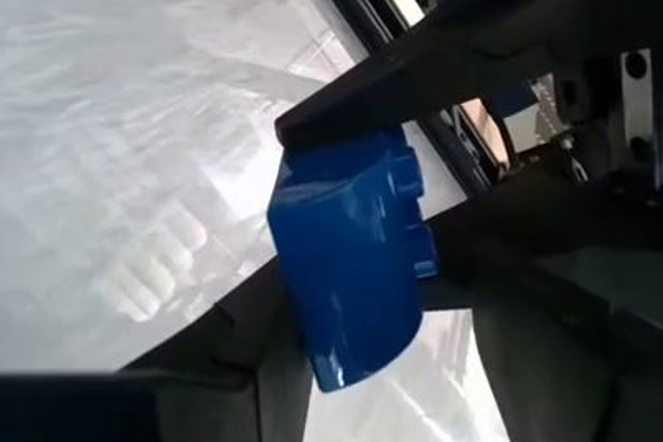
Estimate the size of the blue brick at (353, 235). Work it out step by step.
Real size ≈ 4.5 cm
Endpoints: (331, 143), (385, 366)
Size in pixels = √((385 − 331)² + (366 − 143)²) = 229 px
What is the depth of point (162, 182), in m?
0.23
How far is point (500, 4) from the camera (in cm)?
11.2
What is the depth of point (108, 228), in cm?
20.6
